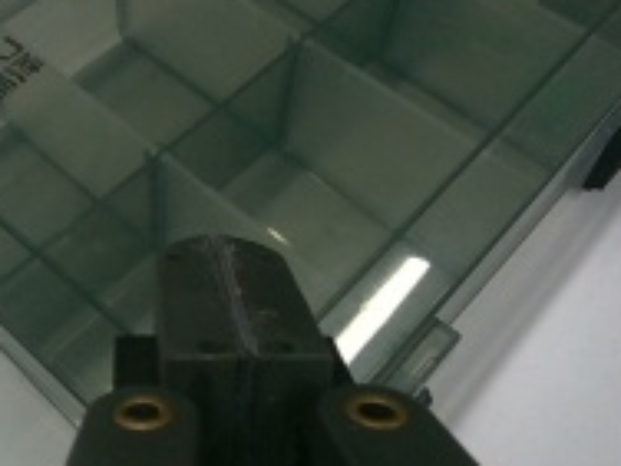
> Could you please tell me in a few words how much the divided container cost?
Sorry, the photo can't show that.
> From where this photo was taken, how far away is the box located at (249, 67)?
Somewhere near 7.7 inches.
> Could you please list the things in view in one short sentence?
A clear compartment box on a white surface, a dark gripper in front of it, and part of a black object at the right edge.
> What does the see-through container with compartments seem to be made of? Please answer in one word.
Plastic
> Could you estimate how far the point at (74, 8) is from the camera?
It's 7.9 inches away.
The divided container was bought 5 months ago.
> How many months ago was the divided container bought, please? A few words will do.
5 months ago.
